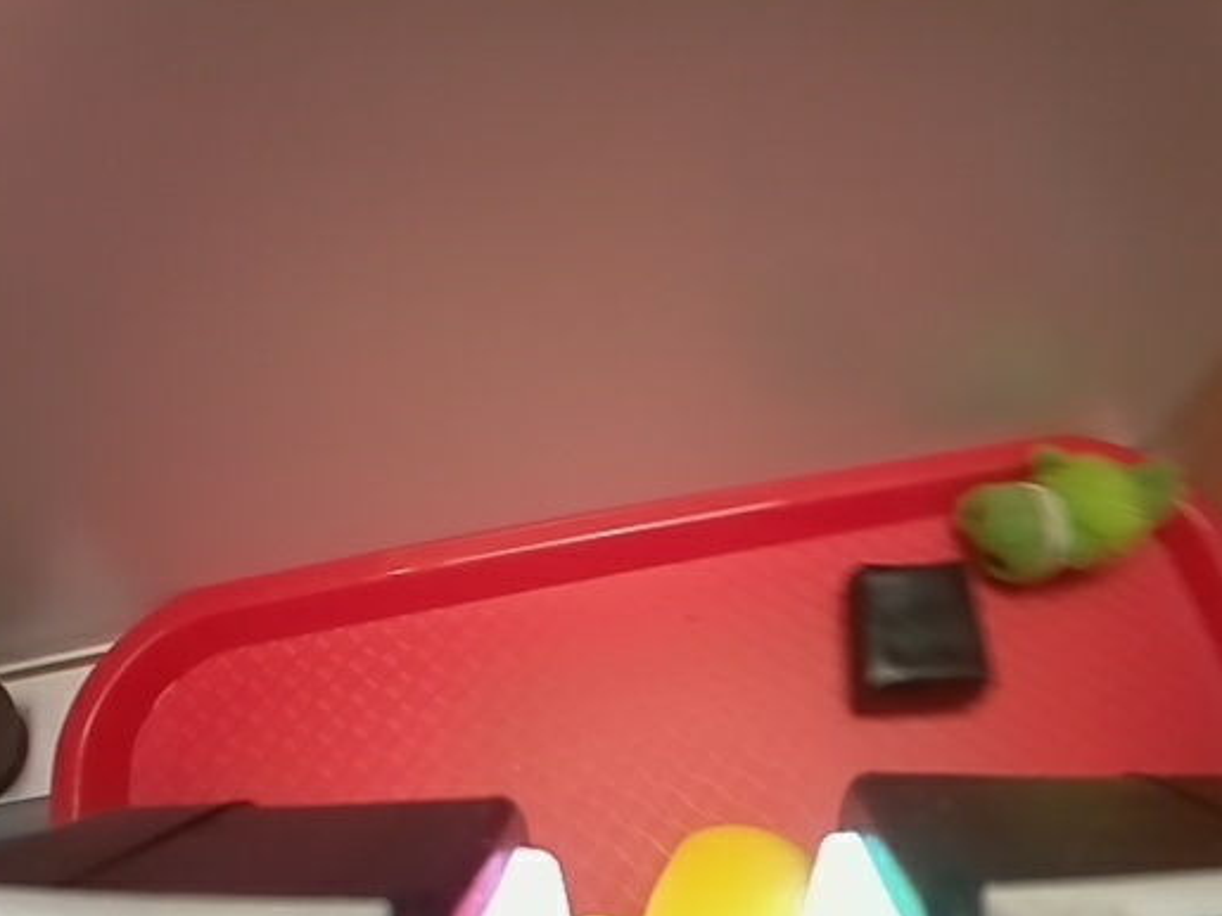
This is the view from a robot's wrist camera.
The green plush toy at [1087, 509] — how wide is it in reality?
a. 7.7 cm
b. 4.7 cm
b. 4.7 cm

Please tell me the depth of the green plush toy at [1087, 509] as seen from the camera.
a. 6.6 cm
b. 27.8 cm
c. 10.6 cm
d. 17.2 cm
b. 27.8 cm

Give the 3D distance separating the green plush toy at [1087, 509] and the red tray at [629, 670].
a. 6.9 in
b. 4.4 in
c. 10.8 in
a. 6.9 in

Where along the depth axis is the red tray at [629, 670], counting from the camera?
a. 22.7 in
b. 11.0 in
b. 11.0 in

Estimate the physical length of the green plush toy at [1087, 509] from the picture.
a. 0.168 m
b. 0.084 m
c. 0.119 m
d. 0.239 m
b. 0.084 m

